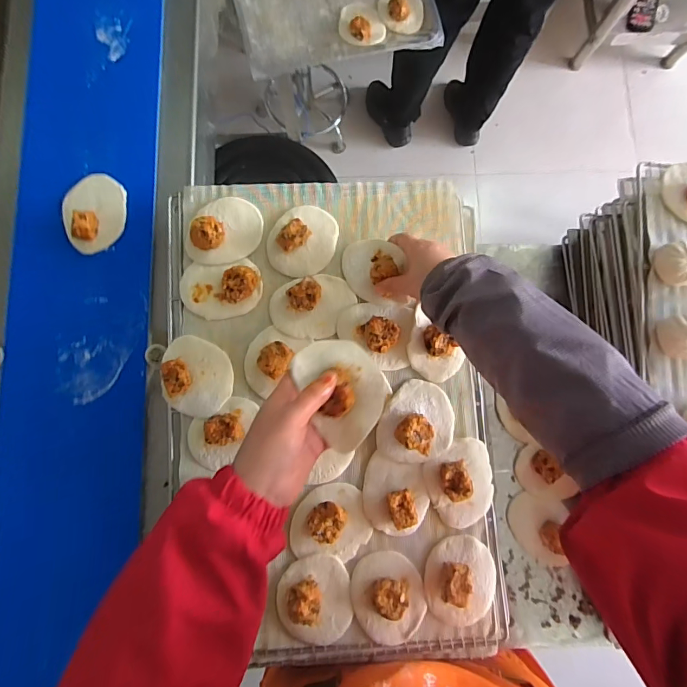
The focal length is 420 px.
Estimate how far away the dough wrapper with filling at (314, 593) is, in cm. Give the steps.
Opposite edges: (315, 553), (315, 646)
Real span ~ 10.9 cm
Span in pixels = 646 - 553 = 93 px
Distance from the camera = focal length * real span / span in pixels = 420 * 10.9 / 93 = 49.2 cm
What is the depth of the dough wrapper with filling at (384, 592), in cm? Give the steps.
Opposite edges: (388, 550), (388, 646)
Real span ~ 11.5 cm
Span in pixels = 646 - 550 = 96 px
Distance from the camera = focal length * real span / span in pixels = 420 * 11.5 / 96 = 50.3 cm
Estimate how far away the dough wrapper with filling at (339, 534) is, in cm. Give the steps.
Opposite edges: (289, 529), (373, 529)
Real span ~ 10.2 cm
Span in pixels = 373 - 289 = 84 px
Distance from the camera = focal length * real span / span in pixels = 420 * 10.2 / 84 = 51.0 cm
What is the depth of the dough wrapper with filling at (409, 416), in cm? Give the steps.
Opposite edges: (415, 379), (415, 463)
Real span ~ 10.6 cm
Span in pixels = 463 - 379 = 84 px
Distance from the camera = focal length * real span / span in pixels = 420 * 10.6 / 84 = 53.0 cm
